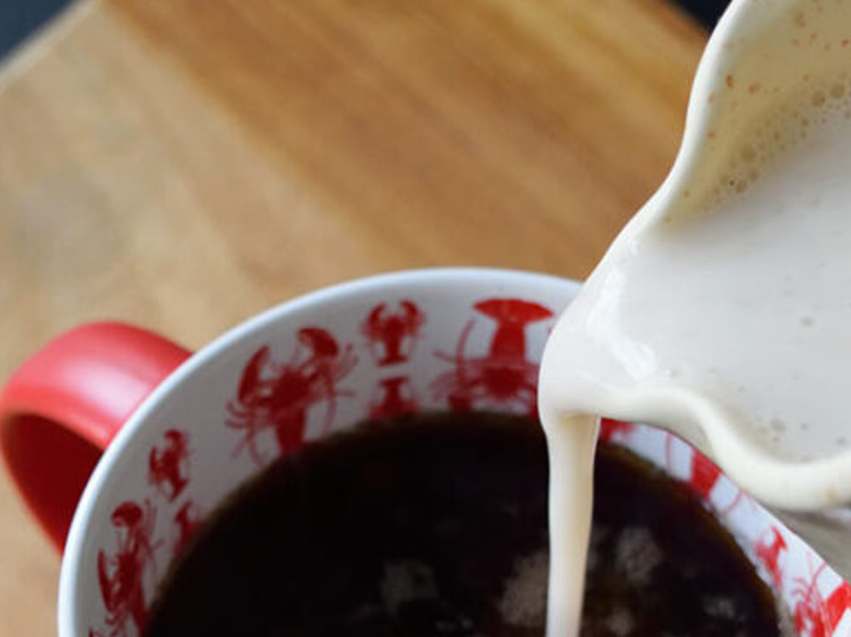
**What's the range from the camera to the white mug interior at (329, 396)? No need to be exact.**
The camera is 34 cm from the white mug interior at (329, 396).

